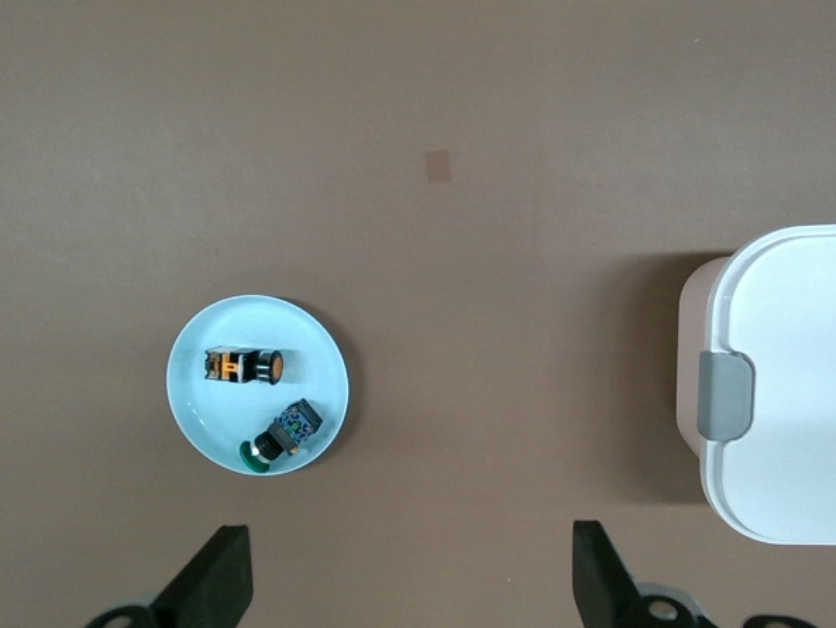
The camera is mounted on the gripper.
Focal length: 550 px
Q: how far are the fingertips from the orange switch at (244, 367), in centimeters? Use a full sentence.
The separation between the fingertips and the orange switch at (244, 367) measures 40.3 centimeters.

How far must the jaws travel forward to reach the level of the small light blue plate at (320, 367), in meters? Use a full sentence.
The along-axis distance from the fingertips to the small light blue plate at (320, 367) works out to 0.391 meters.

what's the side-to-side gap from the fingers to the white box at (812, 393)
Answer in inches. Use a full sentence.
Compared with the fingertips, the white box at (812, 393) sits off to the side by 10.5 inches to the right.

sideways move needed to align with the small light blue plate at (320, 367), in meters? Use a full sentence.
The horizontal offset in the image from the tool tip to the small light blue plate at (320, 367) is 0.121 meters to the left.

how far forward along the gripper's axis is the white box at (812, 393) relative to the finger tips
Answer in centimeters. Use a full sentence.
The white box at (812, 393) lies ahead of the gripper tips, along the gripper axis, by 22.2 centimeters.

